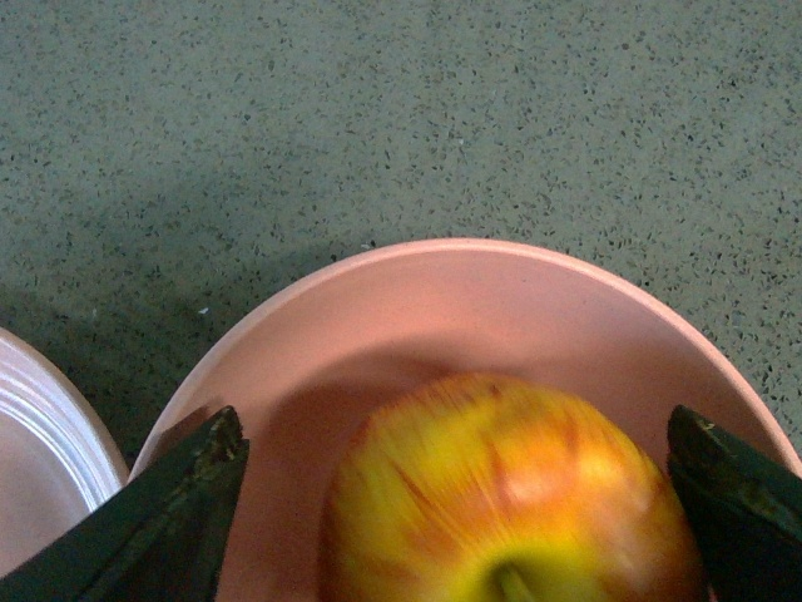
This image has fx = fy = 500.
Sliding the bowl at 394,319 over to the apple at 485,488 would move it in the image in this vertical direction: down.
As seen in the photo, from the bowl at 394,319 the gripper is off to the right.
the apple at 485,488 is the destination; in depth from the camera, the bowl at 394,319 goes closer
